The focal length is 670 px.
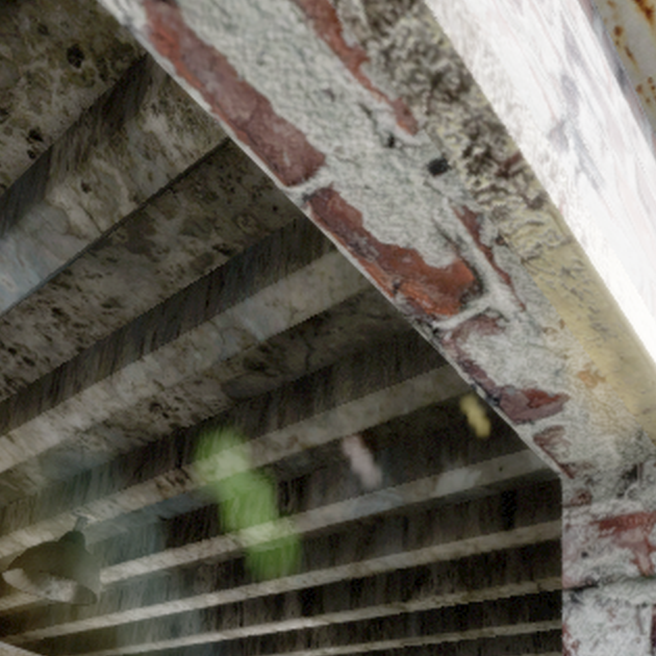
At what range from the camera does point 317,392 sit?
2.45 metres

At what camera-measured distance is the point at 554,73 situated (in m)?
1.12

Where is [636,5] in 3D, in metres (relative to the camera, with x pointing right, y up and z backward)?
(0.74, 0.75, -1.62)

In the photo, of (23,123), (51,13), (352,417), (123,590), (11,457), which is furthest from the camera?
(123,590)

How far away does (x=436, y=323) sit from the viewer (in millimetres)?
1089

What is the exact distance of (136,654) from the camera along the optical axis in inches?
236

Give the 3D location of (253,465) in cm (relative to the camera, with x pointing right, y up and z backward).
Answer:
(-30, -58, -277)

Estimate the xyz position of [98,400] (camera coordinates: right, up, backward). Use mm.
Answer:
(-835, -291, -2627)

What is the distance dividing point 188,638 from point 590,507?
14.4 feet

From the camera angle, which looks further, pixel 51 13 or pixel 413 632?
pixel 413 632

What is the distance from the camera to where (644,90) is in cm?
175

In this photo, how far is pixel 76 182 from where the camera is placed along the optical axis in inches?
73.9

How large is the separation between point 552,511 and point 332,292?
57.0 inches

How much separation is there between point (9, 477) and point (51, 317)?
59.8 inches

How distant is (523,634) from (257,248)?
3264 millimetres

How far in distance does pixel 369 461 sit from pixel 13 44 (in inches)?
71.3

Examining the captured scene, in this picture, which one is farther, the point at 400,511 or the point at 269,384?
the point at 400,511

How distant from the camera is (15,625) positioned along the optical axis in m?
5.58

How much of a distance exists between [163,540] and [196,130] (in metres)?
2.63

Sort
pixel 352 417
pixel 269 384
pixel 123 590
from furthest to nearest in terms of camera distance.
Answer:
pixel 123 590, pixel 269 384, pixel 352 417

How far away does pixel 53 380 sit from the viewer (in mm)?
2808

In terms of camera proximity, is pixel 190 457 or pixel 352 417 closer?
pixel 352 417

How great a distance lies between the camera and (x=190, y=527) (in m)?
3.54
